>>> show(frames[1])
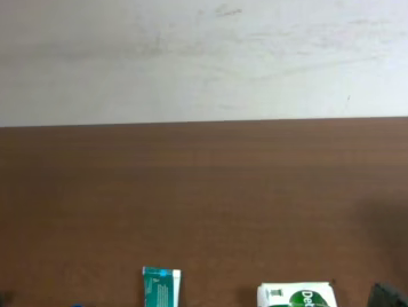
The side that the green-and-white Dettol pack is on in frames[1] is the right.
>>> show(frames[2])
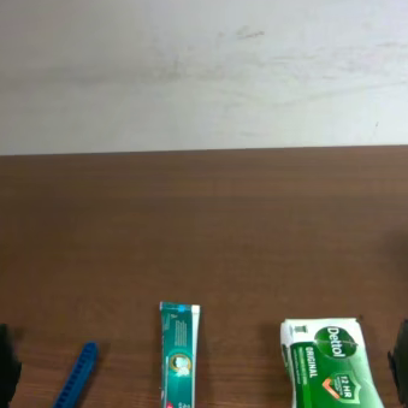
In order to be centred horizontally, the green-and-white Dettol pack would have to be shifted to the left.
